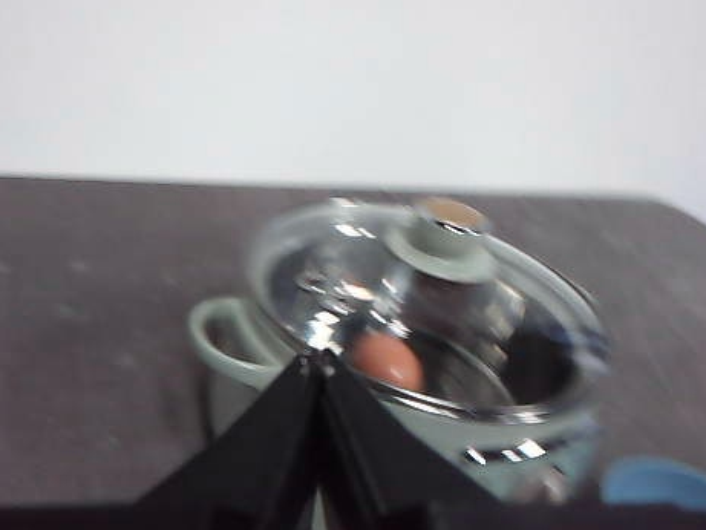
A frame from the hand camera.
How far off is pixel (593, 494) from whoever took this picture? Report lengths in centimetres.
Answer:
approx. 53.4 centimetres
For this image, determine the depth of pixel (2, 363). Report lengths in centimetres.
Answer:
approx. 49.5 centimetres
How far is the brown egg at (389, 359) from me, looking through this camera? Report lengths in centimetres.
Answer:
approx. 46.4 centimetres
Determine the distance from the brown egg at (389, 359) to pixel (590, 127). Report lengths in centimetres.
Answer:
approx. 76.1 centimetres
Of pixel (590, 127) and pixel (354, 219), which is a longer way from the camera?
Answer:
pixel (590, 127)
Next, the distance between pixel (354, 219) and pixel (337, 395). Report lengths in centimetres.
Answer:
approx. 41.6 centimetres
